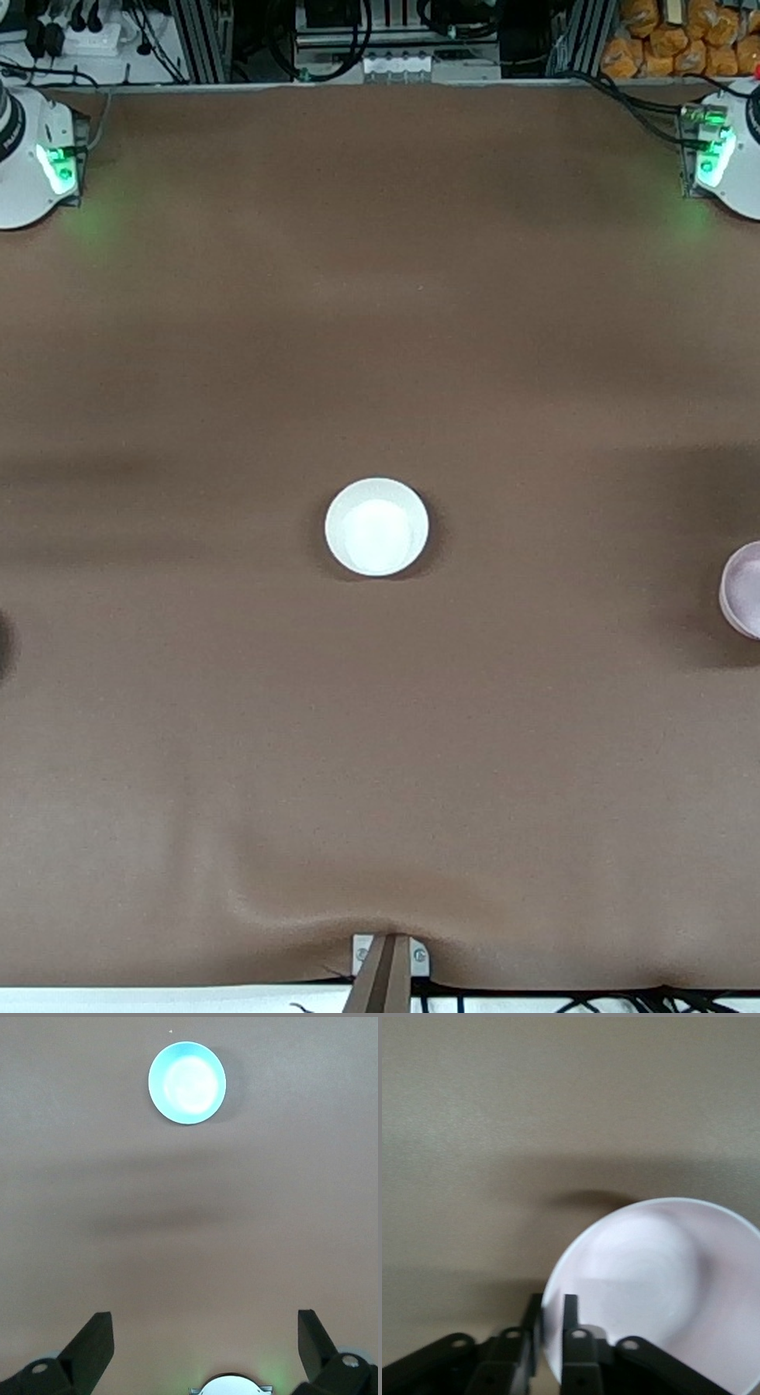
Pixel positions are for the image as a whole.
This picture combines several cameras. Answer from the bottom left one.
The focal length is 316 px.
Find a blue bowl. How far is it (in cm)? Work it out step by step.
Location: (187, 1083)
Endpoints: (187, 1041), (187, 1124)
Span in the image = 1124 − 1041 = 83 px
Actual span ≈ 12.7 cm
Depth = focal length × actual span / span in the image = 316 × 12.7 / 83 = 48.4 cm
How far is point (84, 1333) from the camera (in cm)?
12.6
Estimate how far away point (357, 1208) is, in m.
0.57
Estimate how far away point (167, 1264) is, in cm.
60.3
